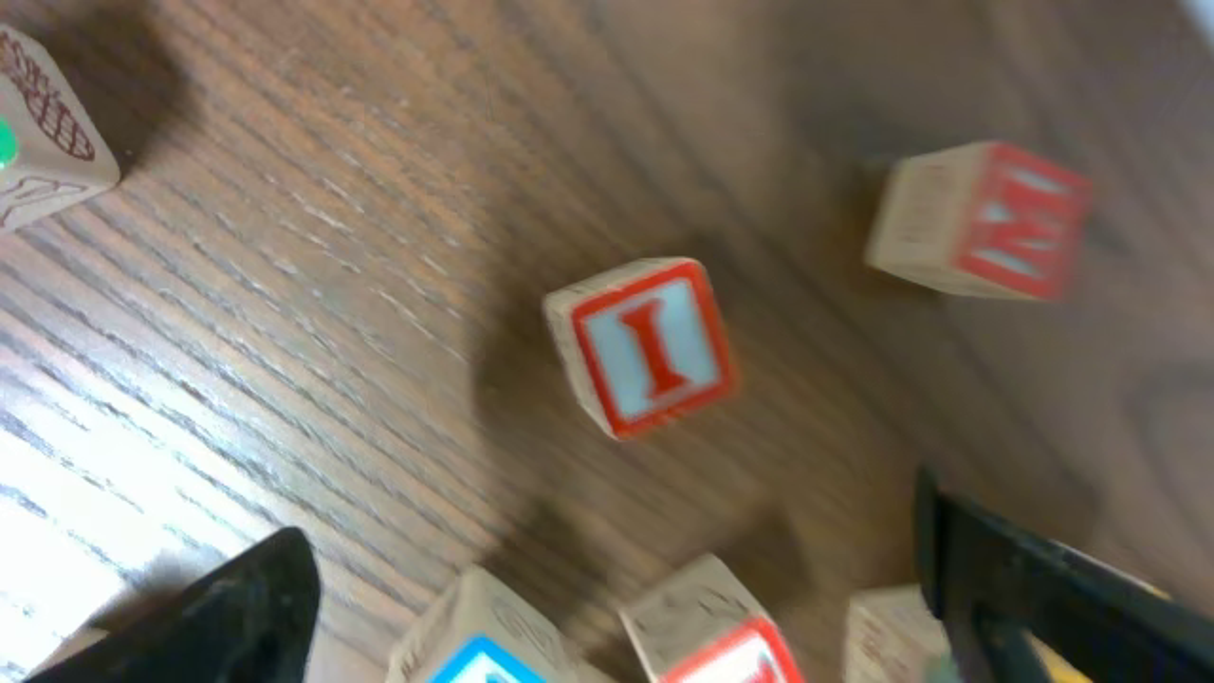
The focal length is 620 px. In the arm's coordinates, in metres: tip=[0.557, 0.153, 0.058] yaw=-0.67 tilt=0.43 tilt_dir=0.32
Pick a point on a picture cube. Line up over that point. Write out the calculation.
Picture cube: at (57, 160)
Going straight down, the gripper lands at: (543, 462)
Error right in the picture ≈ -0.088 m
Error up in the picture ≈ 0.064 m
Picture right, in the arm's axes = (cos(yaw), sin(yaw)) = (cos(-0.67), sin(-0.67)) = (0.784, -0.621)
Picture up, in the arm's axes = (-sin(yaw), cos(yaw)) = (0.621, 0.784)
Move = error right * picture right + error up * picture up = -0.088 * (0.784, -0.621) + 0.064 * (0.621, 0.784) = (-0.029, 0.105) m
Goal = tip + move = (0.557, 0.153) + (-0.029, 0.105) = (0.528, 0.258) m
Distance to move = sqrt((-0.029)^2 + 0.105^2) = 0.109 m
Lined up to begin with (within 0.02 m)? 0.109 >= 0.02, so no
